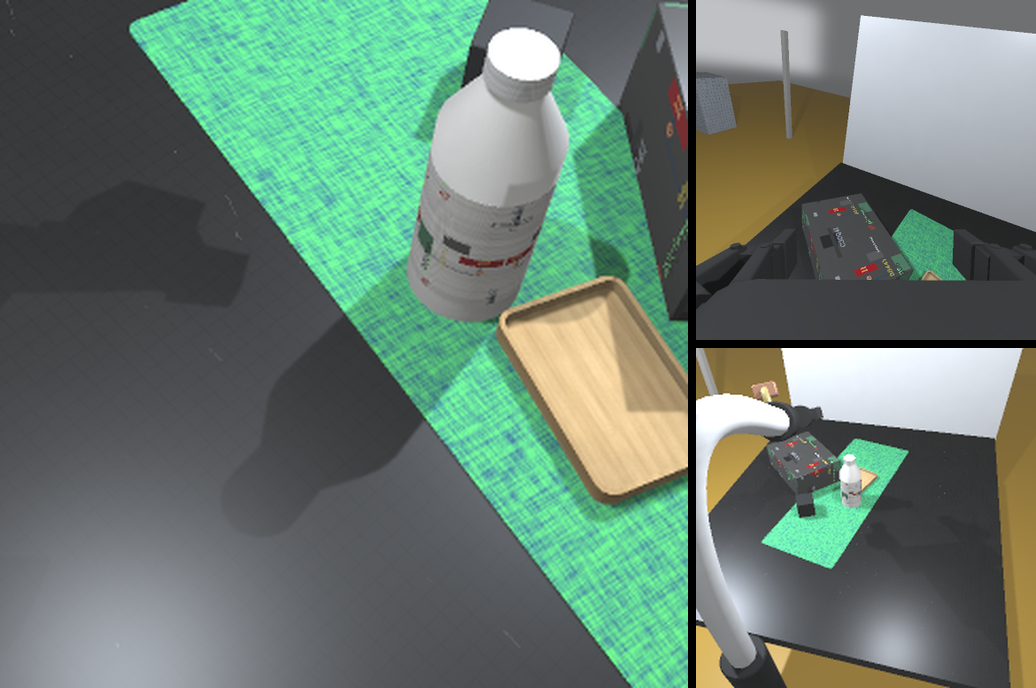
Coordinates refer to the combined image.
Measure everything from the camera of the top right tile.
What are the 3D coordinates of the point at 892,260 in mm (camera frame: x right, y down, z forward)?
(45, 166, 344)

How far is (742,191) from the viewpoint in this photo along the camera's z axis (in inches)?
53.34

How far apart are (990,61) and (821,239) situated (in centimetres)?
59.6

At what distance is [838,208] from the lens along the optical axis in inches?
16.93

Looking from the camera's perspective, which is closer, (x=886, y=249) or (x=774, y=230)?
(x=886, y=249)

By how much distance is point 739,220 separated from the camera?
113.8cm

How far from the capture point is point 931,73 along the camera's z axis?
56.0 cm

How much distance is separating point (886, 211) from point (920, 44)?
485 mm

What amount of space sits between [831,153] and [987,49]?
69.35 inches

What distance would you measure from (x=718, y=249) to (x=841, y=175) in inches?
34.20

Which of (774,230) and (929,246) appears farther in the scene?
(929,246)

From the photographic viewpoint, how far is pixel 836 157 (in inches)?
80.18

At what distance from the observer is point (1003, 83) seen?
51.6cm

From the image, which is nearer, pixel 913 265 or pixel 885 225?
pixel 913 265

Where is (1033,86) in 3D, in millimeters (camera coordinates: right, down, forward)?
(416, -208, 498)

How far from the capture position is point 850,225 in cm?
39.5

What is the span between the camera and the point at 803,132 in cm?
247.4
